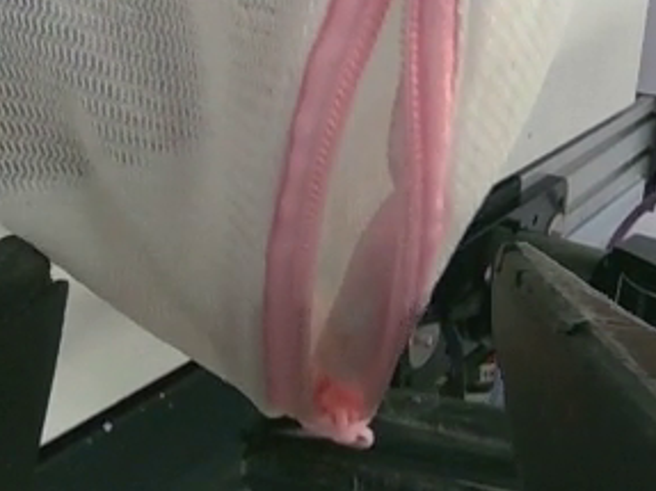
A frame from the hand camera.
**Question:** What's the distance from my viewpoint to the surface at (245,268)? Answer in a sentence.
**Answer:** I'd estimate 12.8 centimetres.

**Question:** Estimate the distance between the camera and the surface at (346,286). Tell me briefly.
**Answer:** Depth: 13.1 centimetres.

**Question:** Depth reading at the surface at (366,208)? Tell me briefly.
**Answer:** About 12.4 centimetres from the camera.

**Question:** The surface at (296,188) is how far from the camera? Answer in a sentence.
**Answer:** The surface at (296,188) sits about 12.2 centimetres away.

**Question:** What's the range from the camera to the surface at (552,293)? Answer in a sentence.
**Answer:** It's 12.2 centimetres away.

